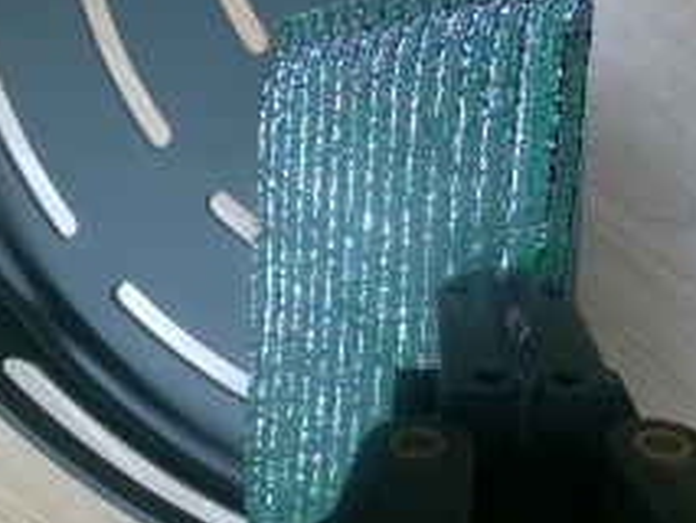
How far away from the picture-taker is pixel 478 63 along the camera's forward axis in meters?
0.123

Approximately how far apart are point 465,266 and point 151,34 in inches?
5.51

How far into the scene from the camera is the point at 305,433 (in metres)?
0.167

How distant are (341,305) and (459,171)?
0.148 ft

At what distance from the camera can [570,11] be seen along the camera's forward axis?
10.8 cm

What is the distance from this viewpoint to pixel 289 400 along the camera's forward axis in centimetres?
17.0

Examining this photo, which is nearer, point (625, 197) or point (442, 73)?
point (442, 73)

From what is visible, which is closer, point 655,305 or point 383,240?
point 383,240

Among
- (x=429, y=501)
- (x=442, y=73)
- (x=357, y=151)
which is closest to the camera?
(x=429, y=501)

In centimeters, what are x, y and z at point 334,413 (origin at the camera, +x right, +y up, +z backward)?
(-0.3, -3.5, -16.1)

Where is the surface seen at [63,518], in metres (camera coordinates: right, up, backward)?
(-0.087, -0.080, -0.227)

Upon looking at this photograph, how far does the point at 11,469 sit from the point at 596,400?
210 mm

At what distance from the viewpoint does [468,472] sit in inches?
2.64

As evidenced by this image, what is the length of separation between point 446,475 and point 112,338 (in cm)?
17.5

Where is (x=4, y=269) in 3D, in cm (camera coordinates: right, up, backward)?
(-10.4, -0.3, -23.0)

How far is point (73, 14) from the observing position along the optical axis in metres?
0.228

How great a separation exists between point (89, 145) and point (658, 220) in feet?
0.555

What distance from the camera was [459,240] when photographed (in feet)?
0.429

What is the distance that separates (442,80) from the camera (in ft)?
0.430

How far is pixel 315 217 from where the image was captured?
165mm

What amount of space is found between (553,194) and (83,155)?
161 millimetres

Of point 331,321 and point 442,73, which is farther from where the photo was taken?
point 331,321

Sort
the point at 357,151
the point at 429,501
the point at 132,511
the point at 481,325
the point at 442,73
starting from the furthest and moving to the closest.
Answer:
the point at 132,511 → the point at 357,151 → the point at 442,73 → the point at 481,325 → the point at 429,501
